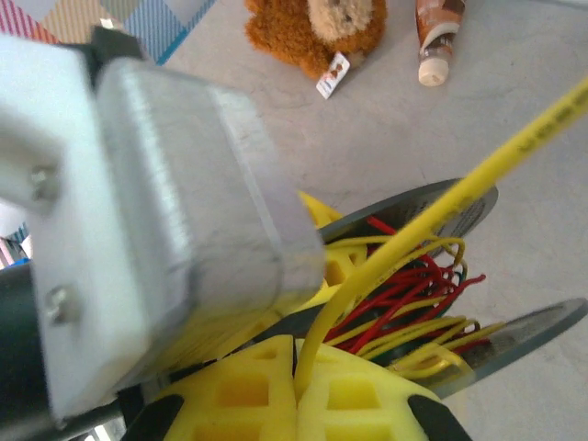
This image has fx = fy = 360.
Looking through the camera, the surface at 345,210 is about 16.7 in away.
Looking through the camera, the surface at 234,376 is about 2.8 in away.
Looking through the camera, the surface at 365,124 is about 17.9 in away.
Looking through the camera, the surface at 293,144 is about 19.1 in away.
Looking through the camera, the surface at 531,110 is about 15.1 in away.
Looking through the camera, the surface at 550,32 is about 15.9 in away.
